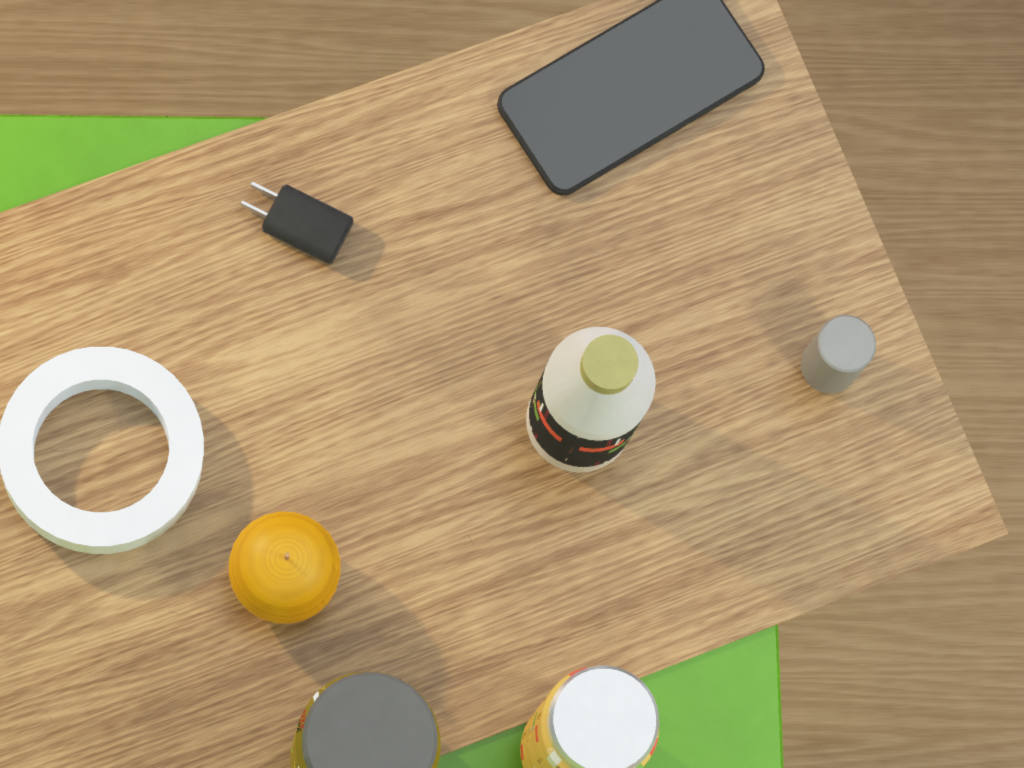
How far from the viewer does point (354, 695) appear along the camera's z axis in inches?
72.35

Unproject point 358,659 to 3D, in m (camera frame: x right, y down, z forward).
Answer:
(-0.086, 0.154, 1.940)

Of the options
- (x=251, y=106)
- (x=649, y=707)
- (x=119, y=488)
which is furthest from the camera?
(x=251, y=106)

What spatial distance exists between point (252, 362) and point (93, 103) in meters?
0.764

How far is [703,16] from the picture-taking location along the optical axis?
204.0 cm

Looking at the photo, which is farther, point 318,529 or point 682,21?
point 682,21

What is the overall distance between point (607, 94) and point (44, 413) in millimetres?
376

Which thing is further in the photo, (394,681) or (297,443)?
(297,443)

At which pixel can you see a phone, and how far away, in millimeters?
(628,89), 2025 millimeters

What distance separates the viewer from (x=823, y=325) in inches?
77.00

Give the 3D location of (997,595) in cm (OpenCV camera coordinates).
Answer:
(37.3, 16.3, 266.9)

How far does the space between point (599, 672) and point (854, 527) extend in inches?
9.25

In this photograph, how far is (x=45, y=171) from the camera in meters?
1.989

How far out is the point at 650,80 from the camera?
6.652ft

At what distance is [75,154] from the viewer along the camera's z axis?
199.3 cm

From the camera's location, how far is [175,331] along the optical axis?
6.473 feet

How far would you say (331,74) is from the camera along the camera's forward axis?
271.3 cm

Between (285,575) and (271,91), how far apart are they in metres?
0.882
